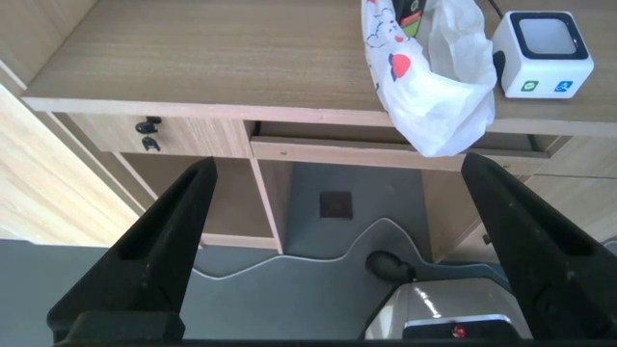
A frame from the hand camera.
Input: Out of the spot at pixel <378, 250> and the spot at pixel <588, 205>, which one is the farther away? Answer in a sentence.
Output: The spot at pixel <378, 250> is further.
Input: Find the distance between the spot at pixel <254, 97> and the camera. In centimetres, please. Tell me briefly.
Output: Approximately 44 centimetres.
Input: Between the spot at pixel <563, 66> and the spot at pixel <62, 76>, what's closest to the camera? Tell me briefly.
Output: The spot at pixel <563, 66>, by the look of it.
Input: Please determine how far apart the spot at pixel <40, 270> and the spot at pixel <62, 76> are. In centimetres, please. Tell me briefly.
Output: Looks like 89 centimetres.
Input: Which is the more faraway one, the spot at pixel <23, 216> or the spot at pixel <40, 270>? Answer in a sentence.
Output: That would be the spot at pixel <40, 270>.
